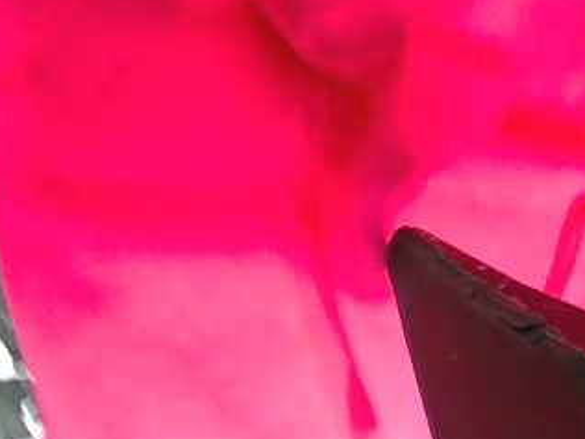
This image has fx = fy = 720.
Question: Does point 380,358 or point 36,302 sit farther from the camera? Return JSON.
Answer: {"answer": "point 380,358"}

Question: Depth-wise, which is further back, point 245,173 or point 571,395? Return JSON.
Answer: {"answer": "point 245,173"}

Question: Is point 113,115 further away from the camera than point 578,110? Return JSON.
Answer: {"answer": false}

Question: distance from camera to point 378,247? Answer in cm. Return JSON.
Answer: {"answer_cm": 16.9}

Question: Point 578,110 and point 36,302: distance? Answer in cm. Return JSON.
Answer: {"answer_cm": 12.6}

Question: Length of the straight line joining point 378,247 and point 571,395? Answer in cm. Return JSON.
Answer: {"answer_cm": 8.3}

